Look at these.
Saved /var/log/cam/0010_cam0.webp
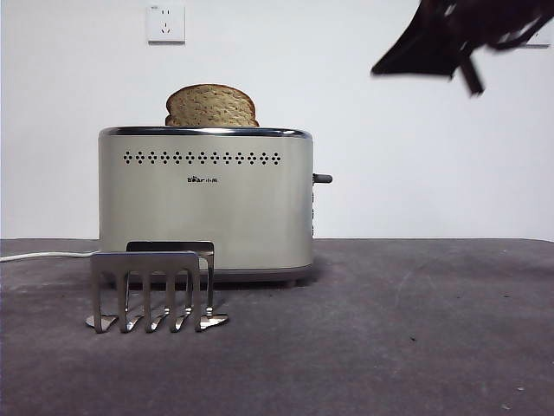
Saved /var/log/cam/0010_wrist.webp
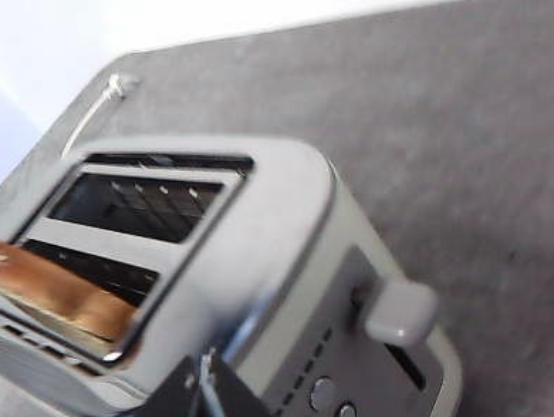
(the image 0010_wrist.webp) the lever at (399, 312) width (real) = 0.025 m
